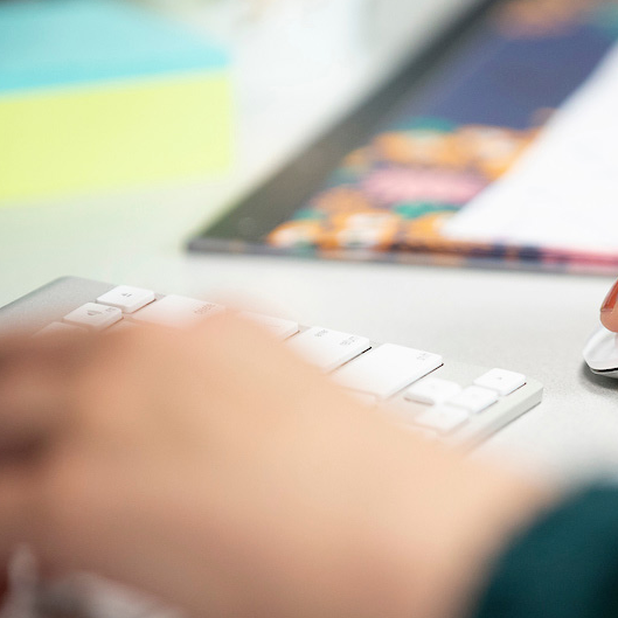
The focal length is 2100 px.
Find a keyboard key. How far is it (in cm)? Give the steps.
Position in the image: (388, 370)
Endpoints: (334, 379), (442, 359)
Apparent size = √((442 - 334)² + (379 - 359)²) = 110 px
Real size ≈ 2.5 cm
Depth = focal length × real size / apparent size = 2100 × 2.5 / 110 = 47.7 cm
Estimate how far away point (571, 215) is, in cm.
61.1
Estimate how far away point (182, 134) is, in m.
0.664
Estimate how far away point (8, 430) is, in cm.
39.4
